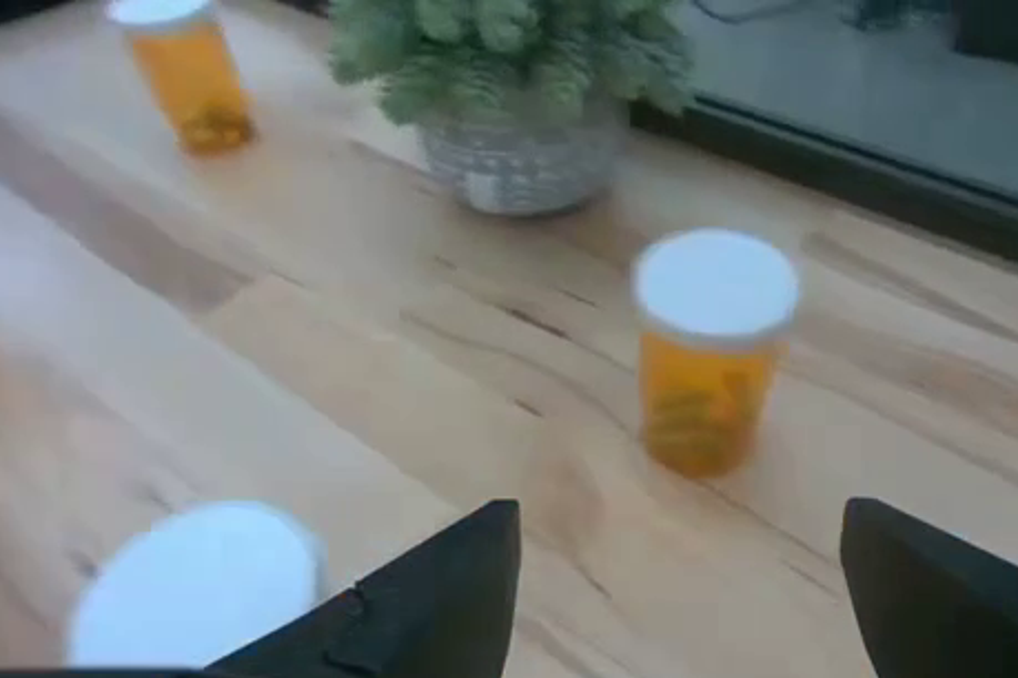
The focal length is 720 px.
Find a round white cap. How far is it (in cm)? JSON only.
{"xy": [713, 280], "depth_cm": 19.4}
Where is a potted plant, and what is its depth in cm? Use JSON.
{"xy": [511, 76], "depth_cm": 24.9}
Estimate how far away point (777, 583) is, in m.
0.207
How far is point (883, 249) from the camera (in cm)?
30.8
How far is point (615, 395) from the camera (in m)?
0.256
